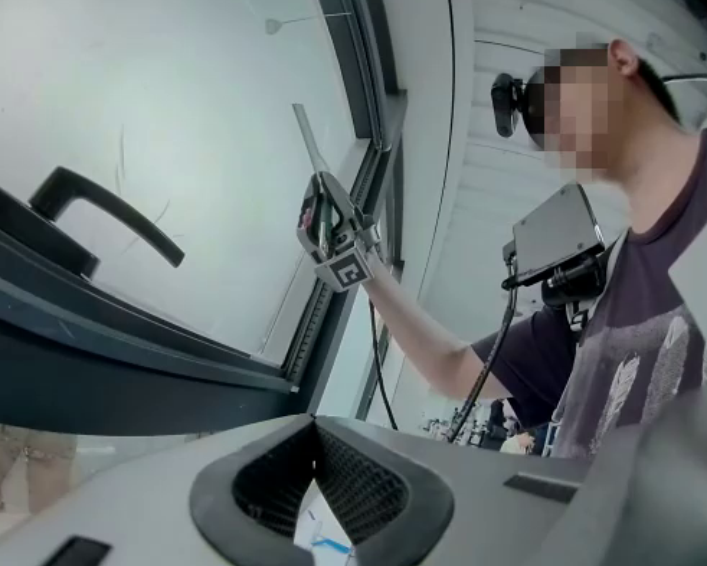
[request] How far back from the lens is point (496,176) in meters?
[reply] approx. 1.60 m
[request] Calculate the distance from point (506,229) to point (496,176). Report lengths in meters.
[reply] approx. 0.62 m
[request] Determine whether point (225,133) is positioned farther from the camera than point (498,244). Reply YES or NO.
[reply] NO
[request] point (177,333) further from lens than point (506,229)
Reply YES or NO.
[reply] NO
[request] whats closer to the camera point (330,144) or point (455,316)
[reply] point (330,144)
